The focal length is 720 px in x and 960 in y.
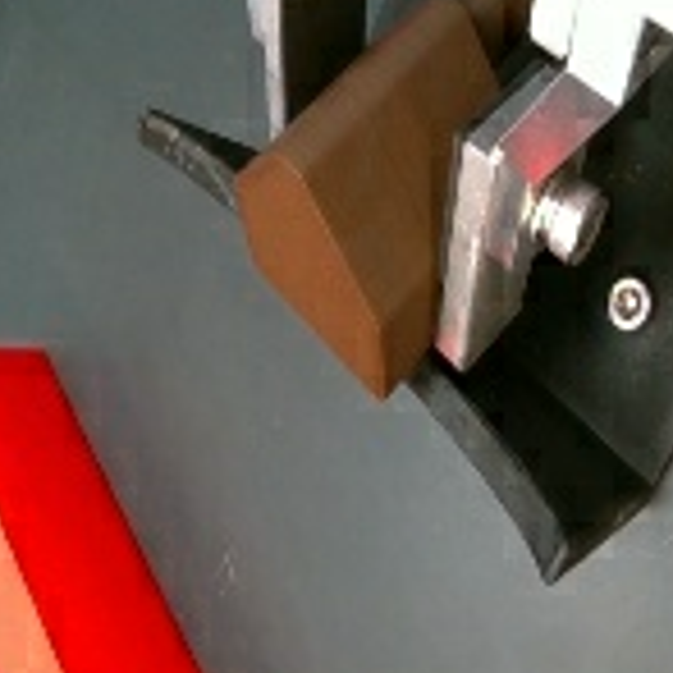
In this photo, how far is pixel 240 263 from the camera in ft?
0.825

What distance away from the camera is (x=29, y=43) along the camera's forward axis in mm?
324

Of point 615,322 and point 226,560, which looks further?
point 226,560

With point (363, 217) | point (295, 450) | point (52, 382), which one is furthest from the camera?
point (52, 382)

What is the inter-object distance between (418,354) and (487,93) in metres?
0.039

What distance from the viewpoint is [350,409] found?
0.737 feet

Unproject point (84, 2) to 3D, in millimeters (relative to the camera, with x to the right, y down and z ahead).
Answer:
(-105, -104, 303)

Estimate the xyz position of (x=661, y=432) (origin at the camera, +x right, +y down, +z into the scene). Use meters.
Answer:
(0.077, 0.017, 0.168)

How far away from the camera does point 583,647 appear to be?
18.3 centimetres

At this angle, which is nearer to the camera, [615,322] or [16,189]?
[615,322]

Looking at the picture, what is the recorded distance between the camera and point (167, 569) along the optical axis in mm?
269

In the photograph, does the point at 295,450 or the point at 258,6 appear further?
the point at 295,450

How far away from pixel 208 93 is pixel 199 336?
0.066m

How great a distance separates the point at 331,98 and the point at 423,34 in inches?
0.76

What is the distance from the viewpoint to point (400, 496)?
21.4 centimetres

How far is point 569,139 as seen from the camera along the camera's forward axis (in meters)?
0.113

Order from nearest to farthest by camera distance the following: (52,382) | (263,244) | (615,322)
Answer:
(263,244) < (615,322) < (52,382)

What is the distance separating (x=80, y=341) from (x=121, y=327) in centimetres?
2.6

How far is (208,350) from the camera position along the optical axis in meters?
0.259

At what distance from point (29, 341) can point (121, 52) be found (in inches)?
4.15

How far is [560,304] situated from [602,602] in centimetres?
5.8

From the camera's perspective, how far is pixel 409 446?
21.3 cm

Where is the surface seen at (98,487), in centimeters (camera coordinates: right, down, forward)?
(-9.5, 4.5, 28.5)
